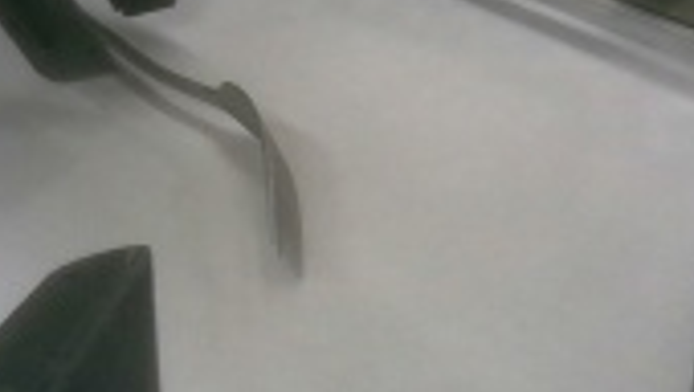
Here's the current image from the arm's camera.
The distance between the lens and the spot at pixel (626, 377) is 0.190 metres.
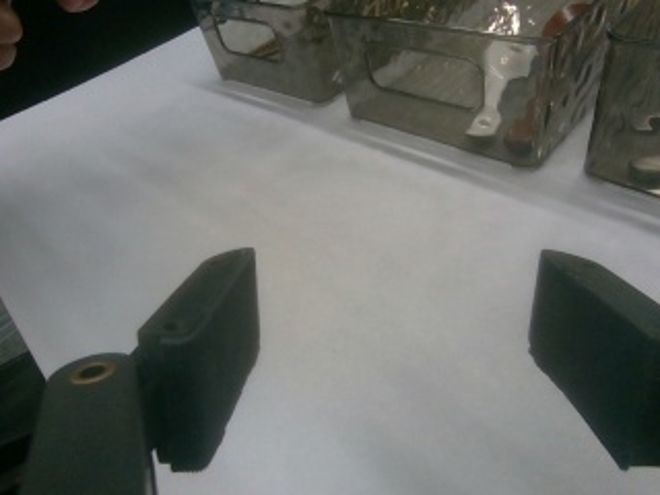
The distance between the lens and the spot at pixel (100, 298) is 0.262 metres.
